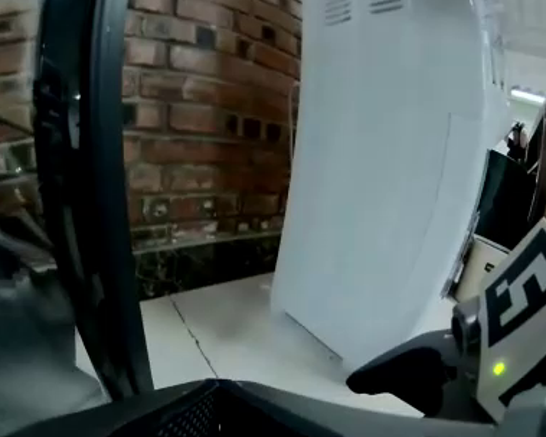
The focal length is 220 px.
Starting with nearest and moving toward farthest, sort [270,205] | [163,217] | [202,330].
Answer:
[202,330], [163,217], [270,205]

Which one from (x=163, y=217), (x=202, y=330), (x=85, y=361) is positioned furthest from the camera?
(x=163, y=217)

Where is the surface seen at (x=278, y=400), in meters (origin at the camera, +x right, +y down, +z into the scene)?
(0.006, 0.068, 0.066)

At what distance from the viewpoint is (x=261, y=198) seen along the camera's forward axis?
1.874ft

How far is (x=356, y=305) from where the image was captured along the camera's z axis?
12.55 inches

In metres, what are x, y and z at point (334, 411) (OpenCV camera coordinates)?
(0.026, 0.064, 0.058)

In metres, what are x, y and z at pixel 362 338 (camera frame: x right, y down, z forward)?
(0.148, 0.175, 0.307)

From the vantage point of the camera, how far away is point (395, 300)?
0.277 m

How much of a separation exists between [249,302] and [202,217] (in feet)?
0.730

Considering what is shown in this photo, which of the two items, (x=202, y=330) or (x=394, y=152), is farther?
(x=202, y=330)

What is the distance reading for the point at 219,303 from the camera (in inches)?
17.34

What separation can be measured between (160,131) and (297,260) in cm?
35.0

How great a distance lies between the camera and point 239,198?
0.527m

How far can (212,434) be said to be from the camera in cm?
6.9

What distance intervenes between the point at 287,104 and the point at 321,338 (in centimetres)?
53.8

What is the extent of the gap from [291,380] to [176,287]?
12.50 inches

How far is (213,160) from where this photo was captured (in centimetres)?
46.2

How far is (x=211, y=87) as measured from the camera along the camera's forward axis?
422 millimetres

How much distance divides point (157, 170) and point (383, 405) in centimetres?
56.2

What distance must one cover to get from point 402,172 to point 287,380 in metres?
0.328

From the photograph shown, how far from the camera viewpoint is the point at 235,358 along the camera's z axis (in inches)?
11.81

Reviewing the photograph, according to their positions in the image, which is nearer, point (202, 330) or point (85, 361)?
point (85, 361)
